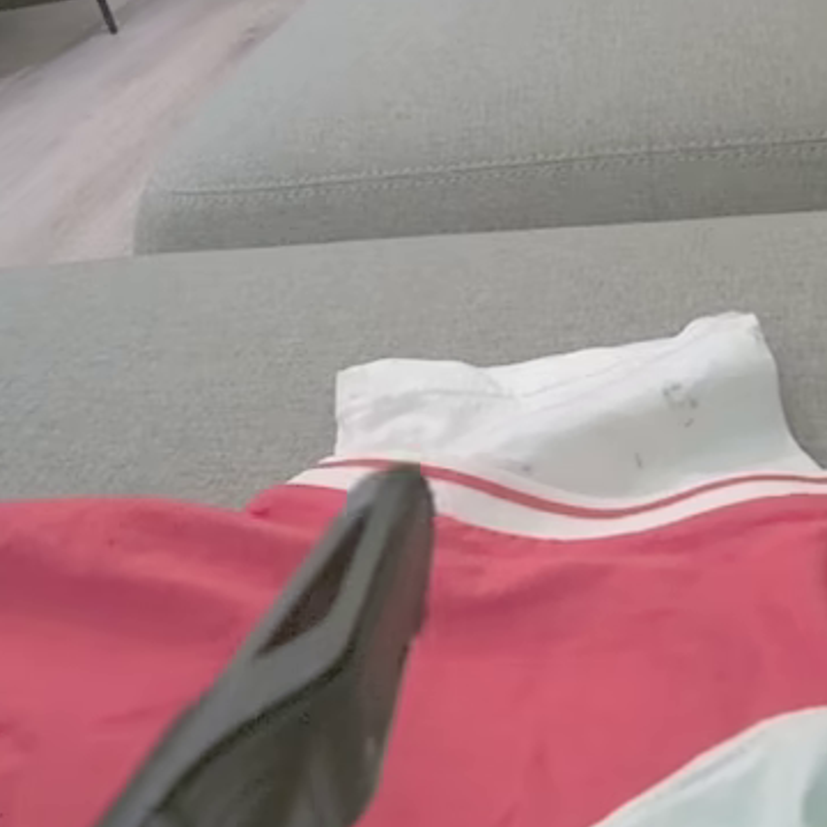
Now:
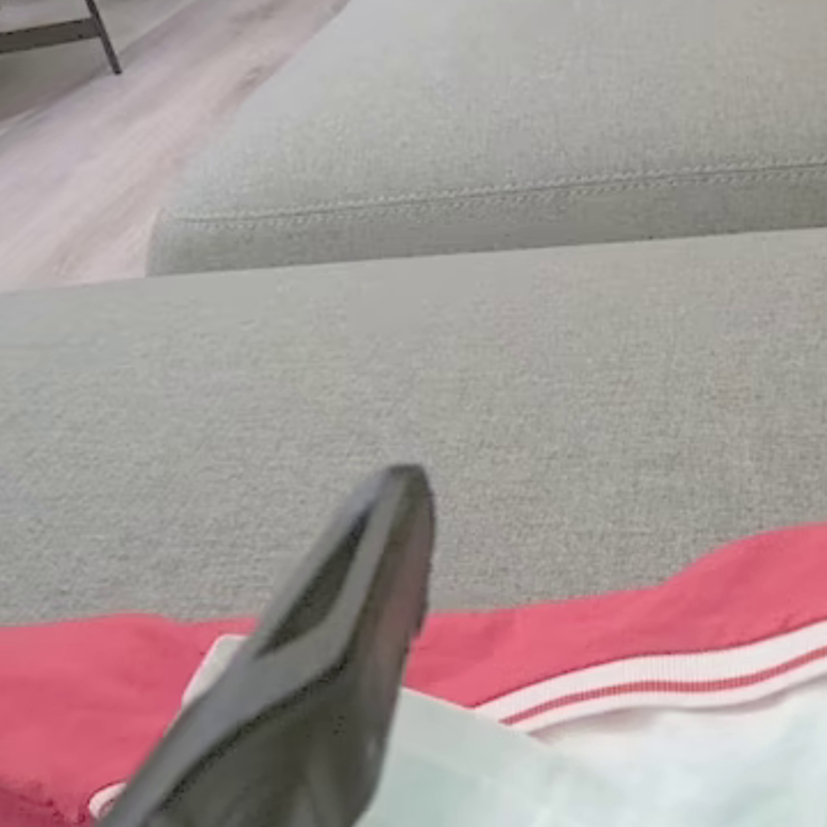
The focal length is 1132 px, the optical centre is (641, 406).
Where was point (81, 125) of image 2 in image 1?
[76, 85]
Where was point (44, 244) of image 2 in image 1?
[38, 209]
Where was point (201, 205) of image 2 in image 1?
[188, 178]
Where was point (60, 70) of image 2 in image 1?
[55, 28]
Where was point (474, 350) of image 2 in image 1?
[468, 344]
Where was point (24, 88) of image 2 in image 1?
[18, 47]
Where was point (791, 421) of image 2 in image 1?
[805, 430]
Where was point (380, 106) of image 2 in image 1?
[374, 75]
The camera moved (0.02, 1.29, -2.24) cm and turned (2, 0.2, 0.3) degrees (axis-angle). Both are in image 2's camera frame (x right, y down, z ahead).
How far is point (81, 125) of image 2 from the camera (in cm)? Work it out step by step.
Same point in image 1: (76, 85)
Lens distortion: small
Corrected for the turn = (76, 85) rotated by (-2, -0.2, -0.3) degrees = (75, 130)
Disparity in x = 75 - 81 = -6 px, too small to triangulate
Depth ≈ 204.9 cm
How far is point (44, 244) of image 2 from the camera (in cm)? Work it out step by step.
Same point in image 1: (38, 209)
Lens distortion: small
Corrected for the turn = (38, 209) rotated by (-2, -0.2, -0.3) degrees = (35, 252)
Disparity in x = 35 - 44 = -9 px, too small to triangulate
Depth ≈ 159.5 cm
